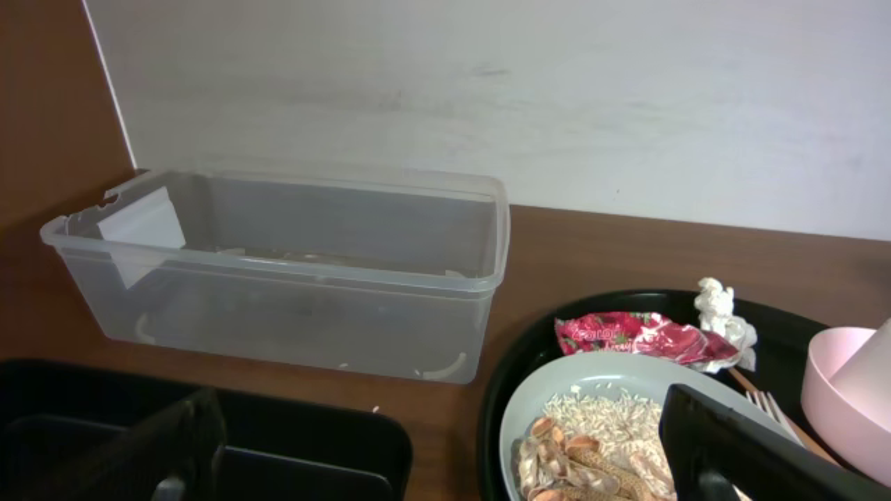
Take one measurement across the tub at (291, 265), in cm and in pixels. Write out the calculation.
Real span ≈ 31.0 cm
Opposite edges: (45, 243), (500, 282)
Span in the image = √((500 - 45)² + (282 - 243)²) = 457 px
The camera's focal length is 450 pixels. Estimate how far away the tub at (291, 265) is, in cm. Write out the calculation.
Depth = focal length × real span / span in the image = 450 × 31.0 / 457 = 30.5 cm
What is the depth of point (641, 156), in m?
0.565
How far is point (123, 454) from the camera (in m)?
0.067
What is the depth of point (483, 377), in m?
0.339
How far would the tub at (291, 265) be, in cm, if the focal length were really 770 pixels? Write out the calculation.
Depth = focal length × real span / span in the image = 770 × 31.0 / 457 = 52.2 cm
